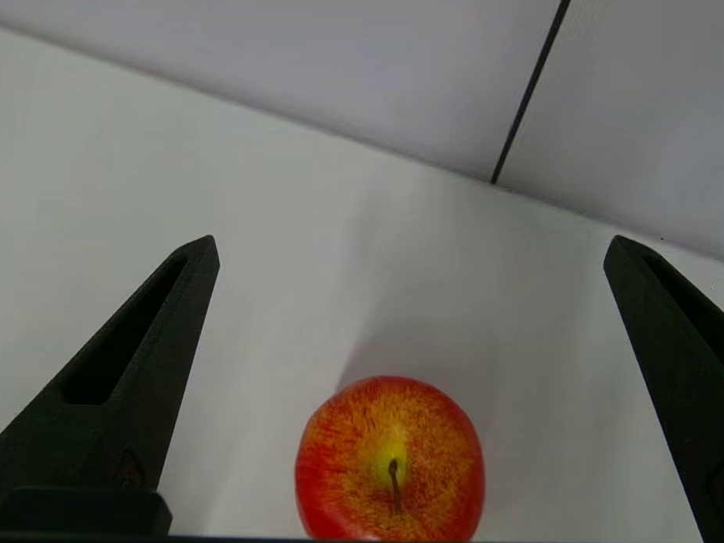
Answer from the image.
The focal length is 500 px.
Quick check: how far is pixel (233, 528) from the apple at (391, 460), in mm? 145
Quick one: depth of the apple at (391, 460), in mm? 158
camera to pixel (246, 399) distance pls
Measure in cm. 28.5
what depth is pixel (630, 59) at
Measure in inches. 8.9
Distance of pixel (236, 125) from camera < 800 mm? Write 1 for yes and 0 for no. 1
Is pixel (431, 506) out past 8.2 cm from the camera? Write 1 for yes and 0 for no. 1
